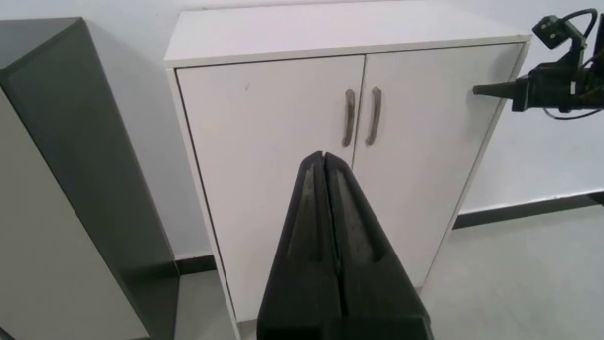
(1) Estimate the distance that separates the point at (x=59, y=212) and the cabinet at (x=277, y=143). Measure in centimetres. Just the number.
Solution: 34.2
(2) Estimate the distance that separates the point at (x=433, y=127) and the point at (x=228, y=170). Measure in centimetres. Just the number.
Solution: 33.9
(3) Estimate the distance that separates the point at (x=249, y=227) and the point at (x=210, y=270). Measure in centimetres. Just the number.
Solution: 51.8
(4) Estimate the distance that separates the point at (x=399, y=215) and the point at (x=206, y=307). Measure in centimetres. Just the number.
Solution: 61.1
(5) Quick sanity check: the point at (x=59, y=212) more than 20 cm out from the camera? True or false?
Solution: true
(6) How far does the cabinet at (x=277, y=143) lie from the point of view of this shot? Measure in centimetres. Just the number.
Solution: 48.1
